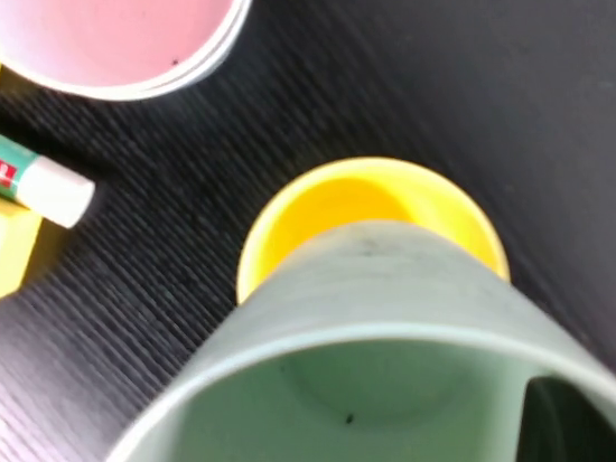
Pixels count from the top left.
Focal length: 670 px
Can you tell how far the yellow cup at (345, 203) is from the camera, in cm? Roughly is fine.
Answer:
About 27 centimeters.
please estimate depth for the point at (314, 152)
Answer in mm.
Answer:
It's about 290 millimeters away.
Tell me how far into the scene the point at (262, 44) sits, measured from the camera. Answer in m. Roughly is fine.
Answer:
I'd estimate 0.28 meters.
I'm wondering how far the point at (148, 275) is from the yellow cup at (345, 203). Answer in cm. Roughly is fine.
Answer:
Somewhere around 9 centimeters.
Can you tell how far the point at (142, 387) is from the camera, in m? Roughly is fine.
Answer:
The point at (142, 387) sits about 0.30 meters away.
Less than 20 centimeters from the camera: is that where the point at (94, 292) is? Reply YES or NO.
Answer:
NO
